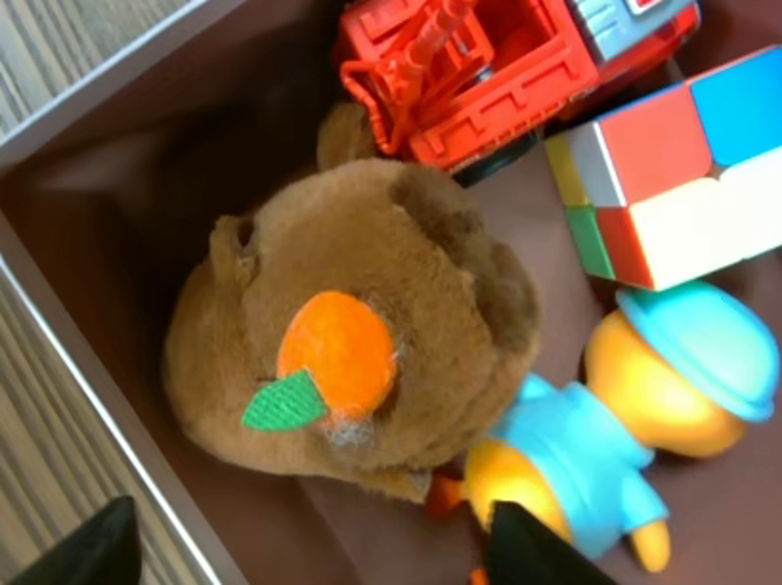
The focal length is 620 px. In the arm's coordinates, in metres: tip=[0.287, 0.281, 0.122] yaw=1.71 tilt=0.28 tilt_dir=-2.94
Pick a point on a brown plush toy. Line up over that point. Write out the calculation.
Brown plush toy: at (408, 368)
Where the gripper would land: (328, 343)
Gap right in the picture ≈ 0.017 m
Gap up in the picture ≈ 0.018 m (measured in the arm's xy plane; from this camera angle, the point appears below the landing spot)
Picture right, in the arm's axes = (cos(yaw), sin(yaw)) = (cos(1.71), sin(1.71)) = (-0.139, 0.990)
Picture up, in the arm's axes = (-sin(yaw), cos(yaw)) = (-0.990, -0.139)
Move = gap right × picture right + gap up × picture up = 0.017 × (-0.139, 0.990) + 0.018 × (-0.990, -0.139) = (-0.020, 0.014) m
Target = tip + move = (0.287, 0.281) + (-0.020, 0.014) = (0.267, 0.295) m
Distance to move = √((-0.020)² + 0.014²) = 0.024 m
Lined up before moving (within 0.02 m)? 0.024 ≥ 0.02, so no
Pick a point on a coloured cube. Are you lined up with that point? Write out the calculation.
Coloured cube: at (689, 174)
Where the gripper would land: (328, 343)
Gap right in the picture ≈ 0.095 m
Gap up in the picture ≈ 0.057 m
Picture right, in the arm's axes = (cos(yaw), sin(yaw)) = (cos(1.71), sin(1.71)) = (-0.139, 0.990)
Picture up, in the arm's axes = (-sin(yaw), cos(yaw)) = (-0.990, -0.139)
Move = gap right × picture right + gap up × picture up = 0.095 × (-0.139, 0.990) + 0.057 × (-0.990, -0.139) = (-0.070, 0.086) m
Target = tip + move = (0.287, 0.281) + (-0.070, 0.086) = (0.217, 0.367) m
Distance to move = √((-0.070)² + 0.086²) = 0.111 m
Lined up (within 0.02 m)? 0.111 ≥ 0.02, so no
